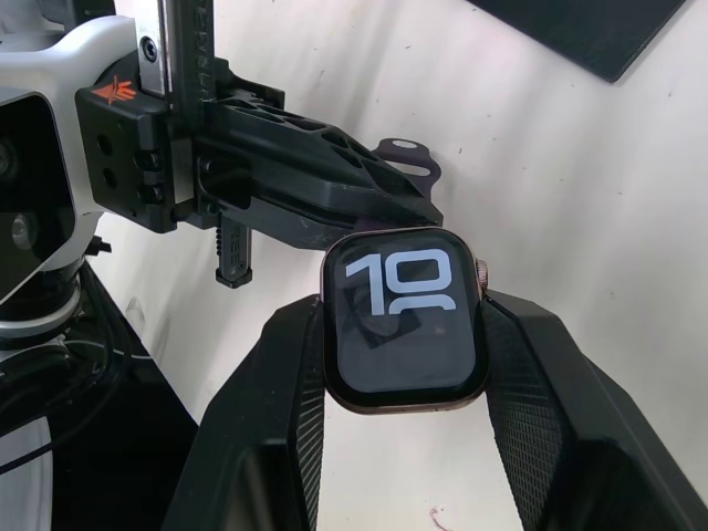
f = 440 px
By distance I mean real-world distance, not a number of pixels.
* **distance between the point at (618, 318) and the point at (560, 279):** 2.0 centimeters.
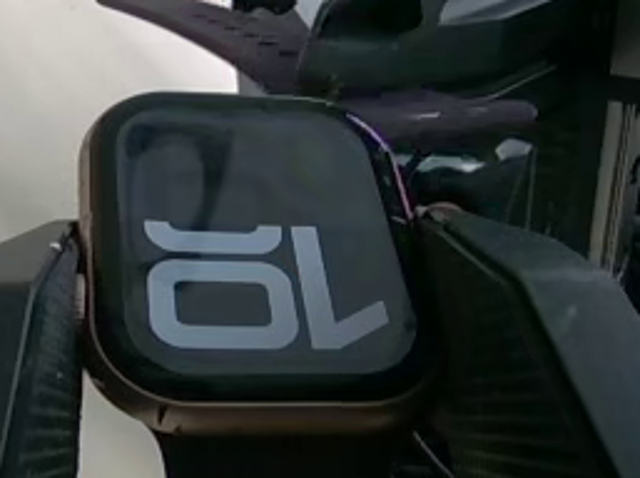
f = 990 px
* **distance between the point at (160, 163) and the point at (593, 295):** 4.7 centimeters.
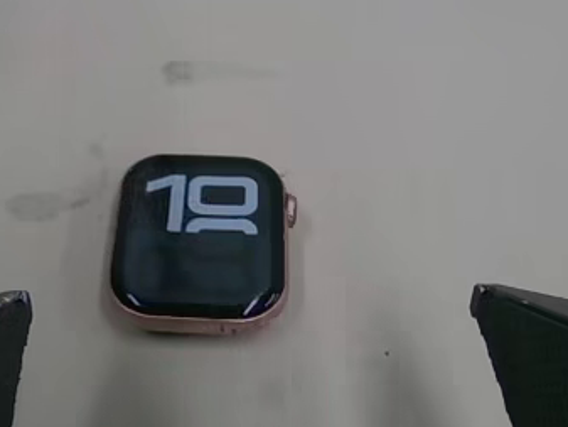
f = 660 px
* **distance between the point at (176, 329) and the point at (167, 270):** 1.1 centimeters.
